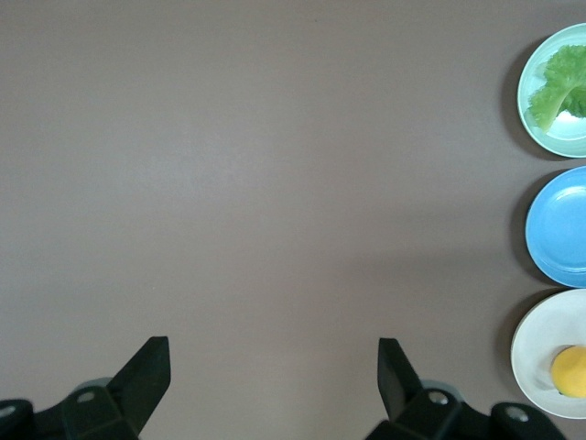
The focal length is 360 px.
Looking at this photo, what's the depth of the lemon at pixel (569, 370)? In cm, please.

The lemon at pixel (569, 370) sits about 57.1cm away.

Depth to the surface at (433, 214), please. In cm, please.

That's 59.1cm.

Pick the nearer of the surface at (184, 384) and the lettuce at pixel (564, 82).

The lettuce at pixel (564, 82), I think.

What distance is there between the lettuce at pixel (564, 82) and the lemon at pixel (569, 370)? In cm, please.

About 45.8cm, straight-line.

